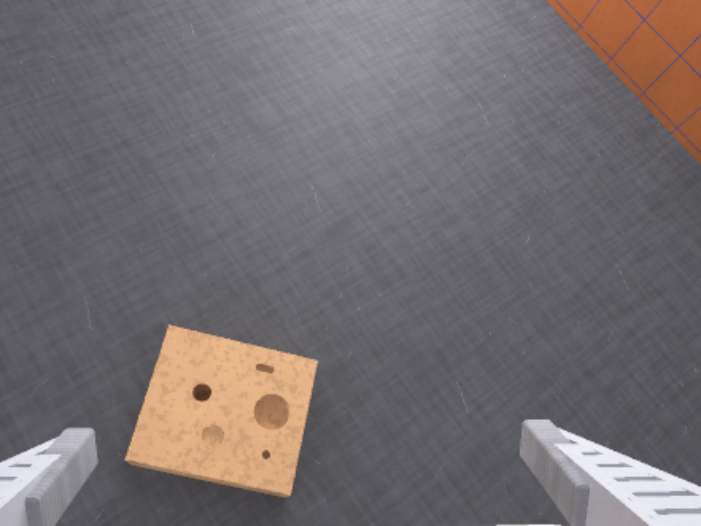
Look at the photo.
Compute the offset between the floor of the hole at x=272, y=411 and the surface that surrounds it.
0.9 cm
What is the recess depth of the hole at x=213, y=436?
0.3 cm
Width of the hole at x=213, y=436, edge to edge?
1.3 cm
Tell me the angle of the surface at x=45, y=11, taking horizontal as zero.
0°
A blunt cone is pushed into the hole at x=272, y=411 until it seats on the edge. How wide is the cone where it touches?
2.2 cm
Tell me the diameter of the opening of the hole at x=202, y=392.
1.1 cm
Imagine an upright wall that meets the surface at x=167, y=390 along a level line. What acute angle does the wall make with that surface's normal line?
0°
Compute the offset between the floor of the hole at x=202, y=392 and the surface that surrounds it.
2.0 cm
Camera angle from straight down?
29°
